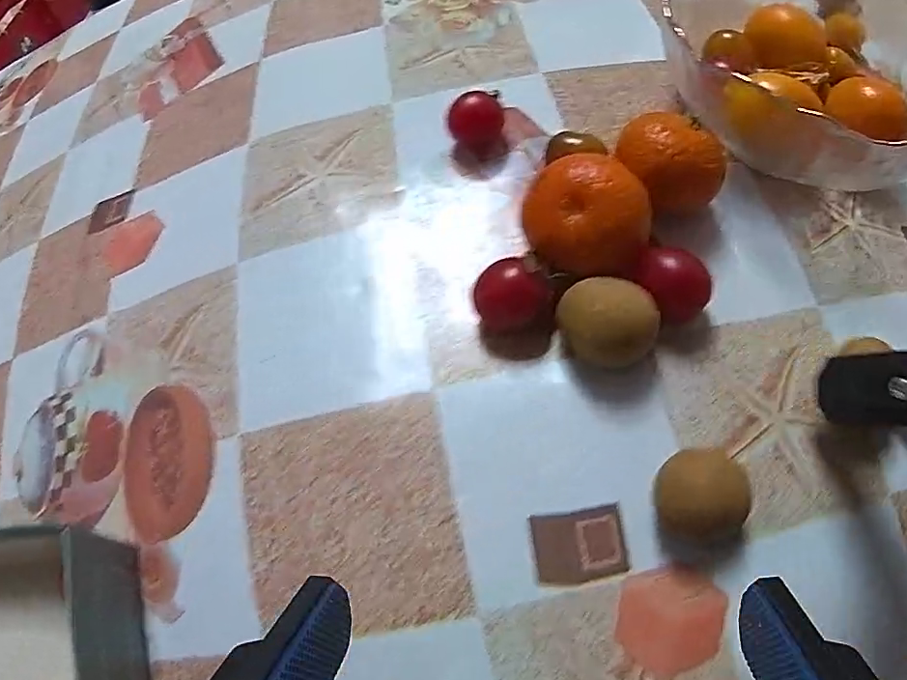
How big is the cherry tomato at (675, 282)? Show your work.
Real size ≈ 2.4 cm
Endpoints: (648, 245), (698, 313)
Apparent size = √((698 − 648)² + (313 − 245)²) = 84 px
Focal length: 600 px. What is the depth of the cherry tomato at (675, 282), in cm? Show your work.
Distance from the camera = focal length × real size ÷ apparent size = 600 × 2.4 ÷ 84 = 17.1 cm
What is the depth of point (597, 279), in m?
0.159
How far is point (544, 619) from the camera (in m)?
0.150
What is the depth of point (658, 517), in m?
0.157
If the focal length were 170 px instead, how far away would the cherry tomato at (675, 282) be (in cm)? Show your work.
Distance from the camera = focal length × real size ÷ apparent size = 170 × 2.4 ÷ 84 = 4.9 cm
